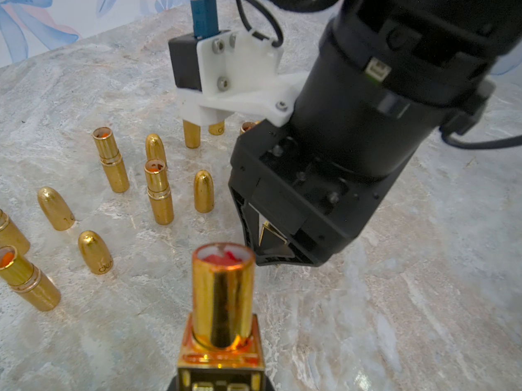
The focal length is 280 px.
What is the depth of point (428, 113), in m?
0.103
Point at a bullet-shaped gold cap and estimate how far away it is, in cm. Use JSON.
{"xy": [202, 180], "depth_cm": 24.5}
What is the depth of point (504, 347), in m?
0.201
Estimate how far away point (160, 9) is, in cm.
57.5
